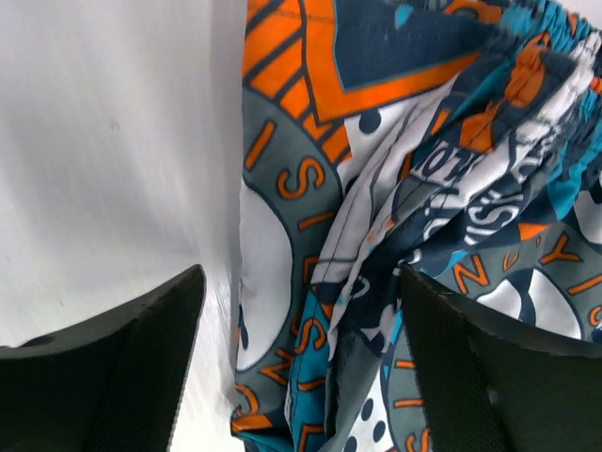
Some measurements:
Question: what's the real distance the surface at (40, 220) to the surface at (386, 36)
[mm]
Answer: 142 mm.

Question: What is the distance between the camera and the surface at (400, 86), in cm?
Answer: 13.9 cm.

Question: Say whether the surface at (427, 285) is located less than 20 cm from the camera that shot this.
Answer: Yes.

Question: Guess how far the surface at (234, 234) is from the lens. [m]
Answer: 0.155 m.

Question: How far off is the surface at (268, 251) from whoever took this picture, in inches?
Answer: 5.8 in.

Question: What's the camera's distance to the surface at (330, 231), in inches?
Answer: 5.8 in.

